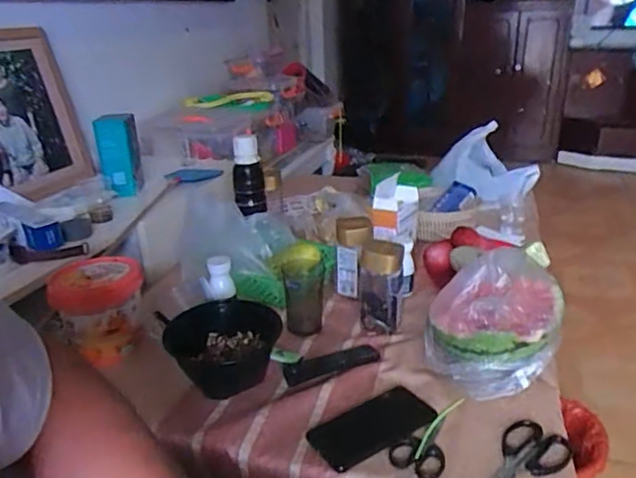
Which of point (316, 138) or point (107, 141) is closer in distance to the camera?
point (107, 141)

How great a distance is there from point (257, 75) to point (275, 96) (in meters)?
0.330

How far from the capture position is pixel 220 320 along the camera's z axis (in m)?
0.829

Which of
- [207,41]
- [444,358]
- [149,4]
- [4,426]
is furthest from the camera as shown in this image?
[207,41]

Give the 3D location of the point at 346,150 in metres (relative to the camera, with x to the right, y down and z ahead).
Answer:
(0.133, -0.413, 2.515)

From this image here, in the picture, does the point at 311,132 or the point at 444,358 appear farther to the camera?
the point at 311,132

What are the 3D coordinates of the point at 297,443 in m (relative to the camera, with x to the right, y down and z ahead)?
(-0.025, 0.251, 0.658)

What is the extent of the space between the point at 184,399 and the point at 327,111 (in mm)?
1554

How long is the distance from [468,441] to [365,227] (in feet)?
1.353

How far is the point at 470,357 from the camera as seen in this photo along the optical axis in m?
0.685

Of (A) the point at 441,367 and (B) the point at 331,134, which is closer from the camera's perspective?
(A) the point at 441,367

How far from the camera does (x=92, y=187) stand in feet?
3.988

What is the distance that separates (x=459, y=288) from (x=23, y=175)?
1009 mm

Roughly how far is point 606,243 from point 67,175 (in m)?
1.838

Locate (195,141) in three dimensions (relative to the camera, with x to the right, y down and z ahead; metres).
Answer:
(-0.347, -0.276, 1.514)

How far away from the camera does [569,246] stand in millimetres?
2050

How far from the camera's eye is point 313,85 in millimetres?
2072

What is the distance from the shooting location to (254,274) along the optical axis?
37.34 inches

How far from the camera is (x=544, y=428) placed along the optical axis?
2.182 ft

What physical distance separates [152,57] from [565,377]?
5.090ft

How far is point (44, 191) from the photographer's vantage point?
119.8 cm

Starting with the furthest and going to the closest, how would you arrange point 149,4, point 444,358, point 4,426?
point 149,4
point 444,358
point 4,426

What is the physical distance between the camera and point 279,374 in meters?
0.783
